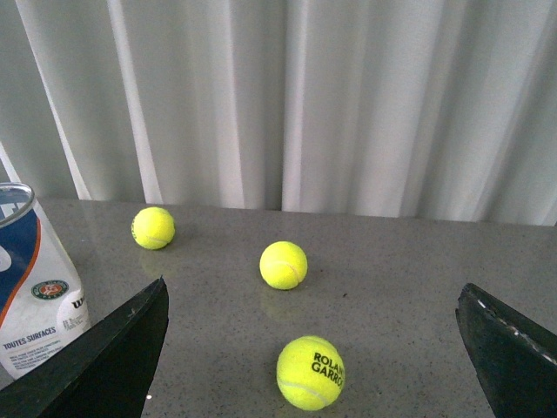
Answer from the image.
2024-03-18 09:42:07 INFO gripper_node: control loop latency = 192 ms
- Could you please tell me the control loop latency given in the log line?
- 192 ms
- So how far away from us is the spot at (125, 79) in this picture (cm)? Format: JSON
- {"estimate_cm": 56.4}
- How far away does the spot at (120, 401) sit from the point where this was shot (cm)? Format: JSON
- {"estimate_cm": 7.7}
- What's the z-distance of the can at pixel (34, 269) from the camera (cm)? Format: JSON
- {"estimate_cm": 26.6}
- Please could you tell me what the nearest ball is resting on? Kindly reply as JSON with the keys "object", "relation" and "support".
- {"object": "nearest ball", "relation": "on", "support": "dark grey surface"}
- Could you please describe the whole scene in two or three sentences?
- Three yellow tennis balls sit apart on a dark grey surface, with part of a tennis ball can at the left edge. A pale curtain hangs behind them. Two dark gripper fingers reach in from the lower left and lower right.
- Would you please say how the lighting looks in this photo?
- Soft and fairly even
